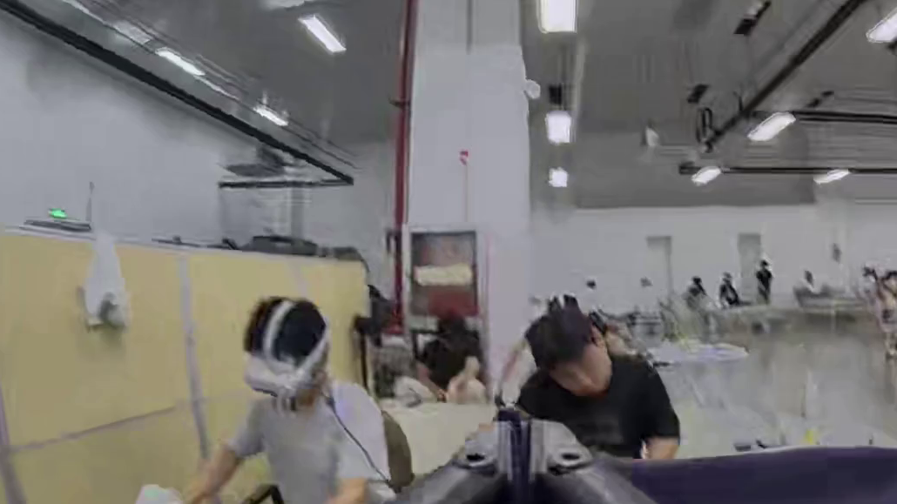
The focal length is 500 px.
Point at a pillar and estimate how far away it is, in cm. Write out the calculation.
Pixel: (471, 132)
Endpoints: (411, 131), (530, 135)
Apparent size = sqrt((530 - 411)^2 + (135 - 131)^2) = 119 px
Actual size: about 106.0 cm
Distance from the camera = focal length * actual size / apparent size = 500 * 106.0 / 119 = 445.4 cm
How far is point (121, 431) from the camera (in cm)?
128.9
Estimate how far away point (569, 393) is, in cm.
147.1
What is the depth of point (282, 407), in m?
1.234
